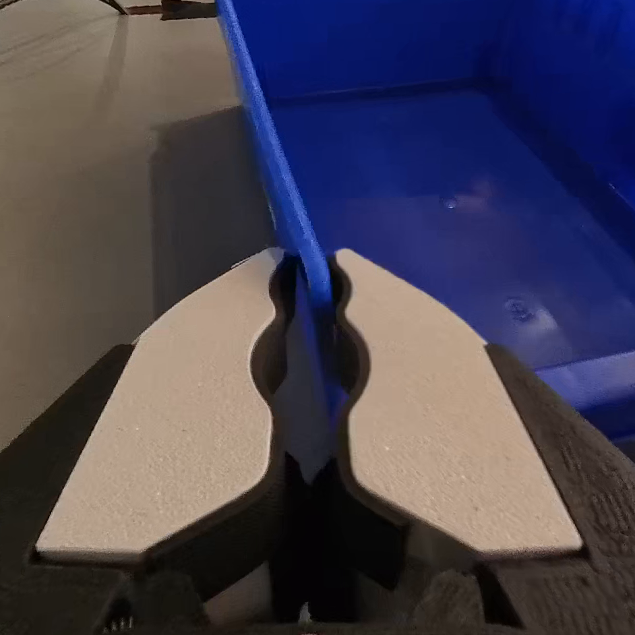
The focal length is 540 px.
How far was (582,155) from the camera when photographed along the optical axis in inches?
12.09

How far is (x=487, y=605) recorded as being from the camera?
0.204ft

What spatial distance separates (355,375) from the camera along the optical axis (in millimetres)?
101

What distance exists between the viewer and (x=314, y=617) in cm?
15.9

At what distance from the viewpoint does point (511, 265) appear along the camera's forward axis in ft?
0.827

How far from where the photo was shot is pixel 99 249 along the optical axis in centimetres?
25.9

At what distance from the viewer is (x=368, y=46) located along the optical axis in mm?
339

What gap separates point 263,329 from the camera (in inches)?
3.86
